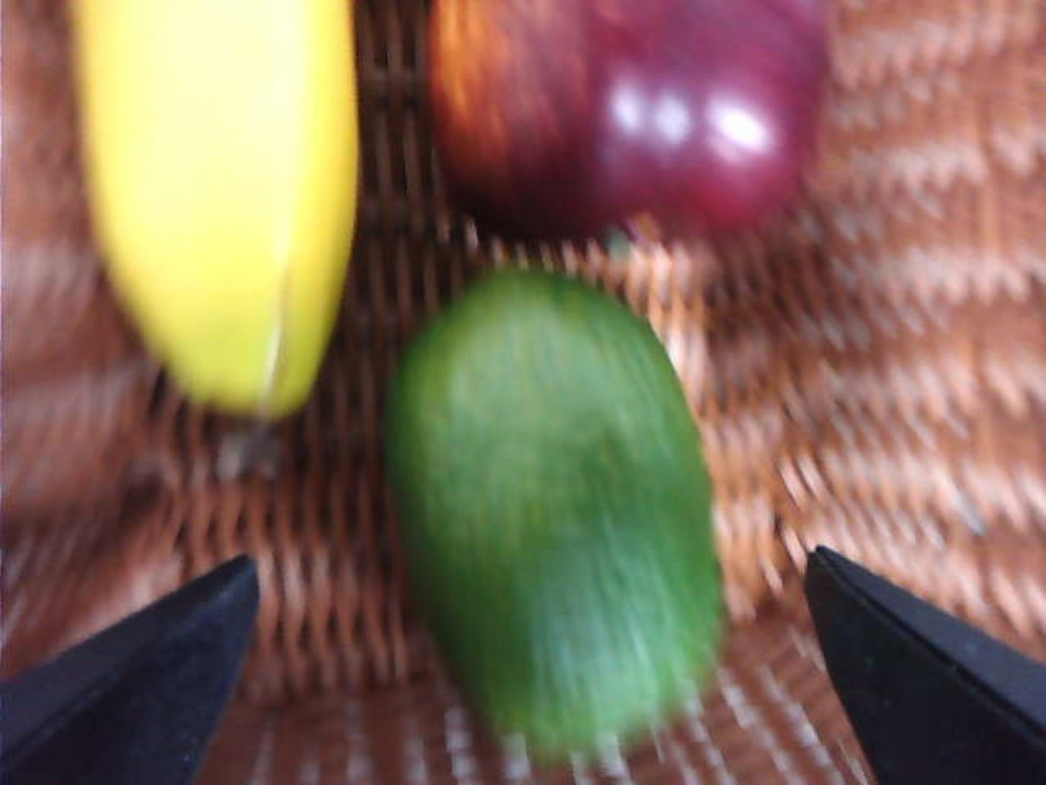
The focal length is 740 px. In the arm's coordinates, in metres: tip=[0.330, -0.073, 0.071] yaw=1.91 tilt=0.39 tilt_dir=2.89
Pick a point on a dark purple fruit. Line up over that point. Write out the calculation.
Dark purple fruit: pixel (654, 105)
Spot straight below the gripper: (541, 571)
Offset right in the image ≈ 0.011 m
Offset up in the image ≈ 0.069 m
Image right, in the arm's axes = (cos(yaw), sin(yaw)) = (cos(1.91), sin(1.91)) = (-0.333, 0.943)
Image up, in the arm's axes = (-sin(yaw), cos(yaw)) = (-0.943, -0.333)
Move = offset right × image right + offset up × image up = 0.011 × (-0.333, 0.943) + 0.069 × (-0.943, -0.333) = (-0.069, -0.013) m
New position = tip + move = (0.330, -0.073) + (-0.069, -0.013) = (0.261, -0.086) m
Length of the move = √((-0.069)² + (-0.013)²) = 0.070 m
Lined up before moving (within 0.02 m)? 0.070 ≥ 0.02, so no
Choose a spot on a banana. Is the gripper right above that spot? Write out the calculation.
Banana: pixel (223, 182)
Spot straight below the gripper: (541, 571)
Offset right in the image ≈ -0.047 m
Offset up in the image ≈ 0.060 m
Image right, in the arm's axes = (cos(yaw), sin(yaw)) = (cos(1.91), sin(1.91)) = (-0.333, 0.943)
Image up, in the arm's axes = (-sin(yaw), cos(yaw)) = (-0.943, -0.333)
Move = offset right × image right + offset up × image up = -0.047 × (-0.333, 0.943) + 0.060 × (-0.943, -0.333) = (-0.041, -0.064) m
New position = tip + move = (0.330, -0.073) + (-0.041, -0.064) = (0.289, -0.137) m
Length of the move = √((-0.041)² + (-0.064)²) = 0.076 m
Lined up (within 0.02 m)? 0.076 ≥ 0.02, so no
